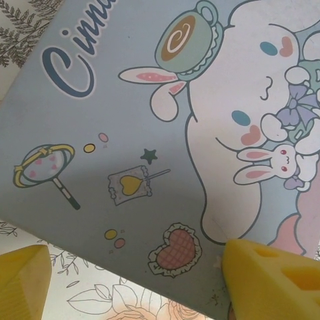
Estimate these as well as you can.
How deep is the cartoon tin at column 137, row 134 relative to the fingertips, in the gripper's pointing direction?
0.021 meters

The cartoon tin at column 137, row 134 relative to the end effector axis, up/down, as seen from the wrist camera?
0.039 meters up

